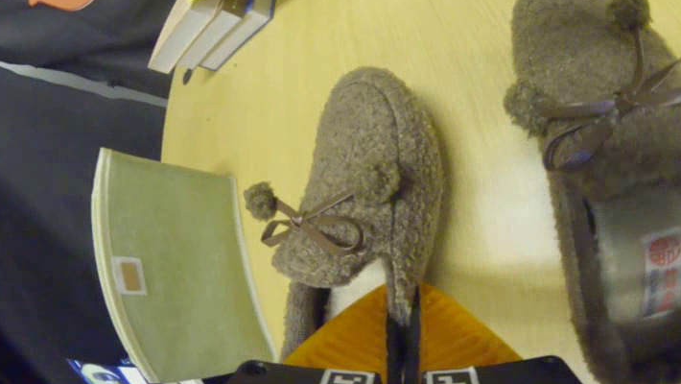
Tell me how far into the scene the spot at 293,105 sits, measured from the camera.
32.8 cm
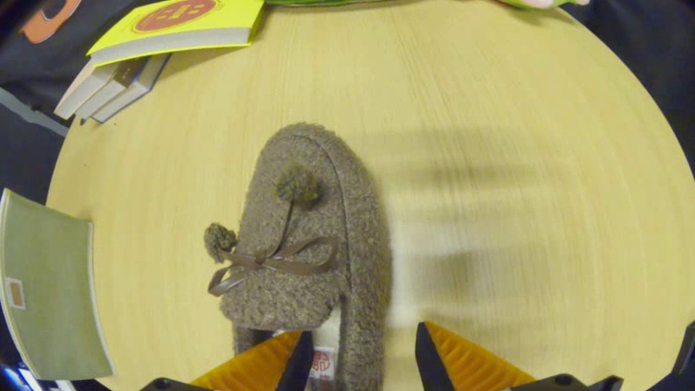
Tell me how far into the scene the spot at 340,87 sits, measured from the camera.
26.8 cm
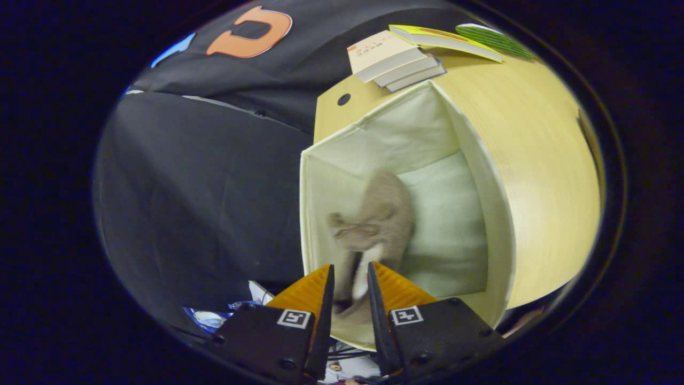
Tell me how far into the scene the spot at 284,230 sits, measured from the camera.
85.2 cm
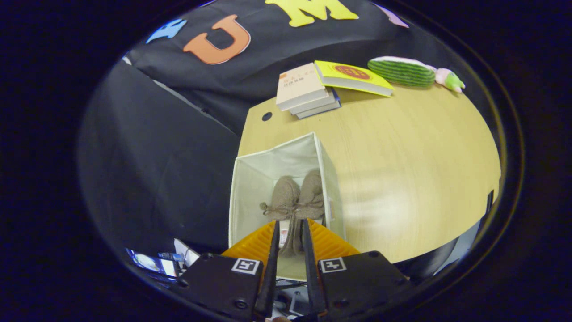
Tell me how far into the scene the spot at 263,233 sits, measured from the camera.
11.5 cm
